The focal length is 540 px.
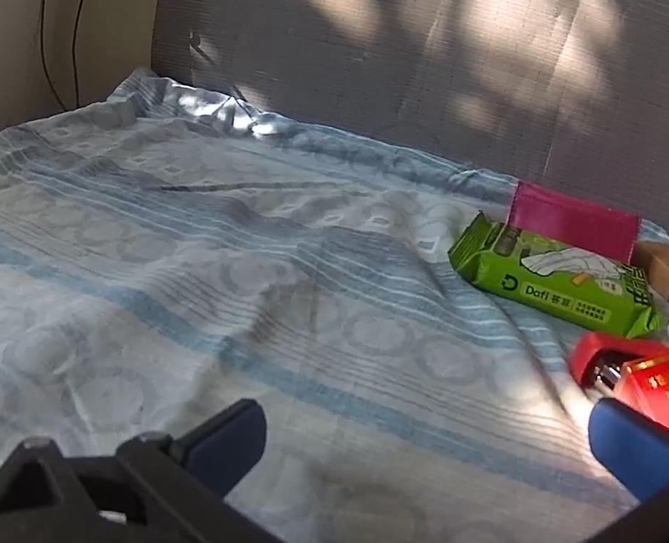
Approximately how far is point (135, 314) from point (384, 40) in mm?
349

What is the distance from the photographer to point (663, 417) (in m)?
0.160

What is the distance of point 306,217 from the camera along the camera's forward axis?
34.7cm

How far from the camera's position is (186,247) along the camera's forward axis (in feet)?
0.906

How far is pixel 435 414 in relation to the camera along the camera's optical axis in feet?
0.650

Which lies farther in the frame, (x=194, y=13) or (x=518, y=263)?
(x=194, y=13)

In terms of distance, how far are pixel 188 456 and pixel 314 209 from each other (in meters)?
0.271

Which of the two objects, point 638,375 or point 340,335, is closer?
point 638,375

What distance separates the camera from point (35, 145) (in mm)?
373

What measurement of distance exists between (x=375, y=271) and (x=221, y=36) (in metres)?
0.343

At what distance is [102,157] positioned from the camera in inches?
14.92

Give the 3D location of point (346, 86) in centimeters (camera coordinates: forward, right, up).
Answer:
(48.1, 0.7, 17.3)

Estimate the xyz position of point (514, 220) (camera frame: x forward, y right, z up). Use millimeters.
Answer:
(364, 127, 36)

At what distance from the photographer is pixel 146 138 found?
43.2cm

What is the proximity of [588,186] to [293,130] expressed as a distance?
0.278 metres

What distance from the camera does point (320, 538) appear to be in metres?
0.143

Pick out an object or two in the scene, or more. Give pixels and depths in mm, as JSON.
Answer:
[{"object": "red stapler", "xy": [601, 358], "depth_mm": 220}, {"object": "magenta pouch", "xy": [573, 222], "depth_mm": 352}, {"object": "green wipes pack", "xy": [555, 283], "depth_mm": 277}, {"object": "grey padded headboard", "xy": [530, 3], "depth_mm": 393}]

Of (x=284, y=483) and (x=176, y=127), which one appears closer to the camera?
(x=284, y=483)
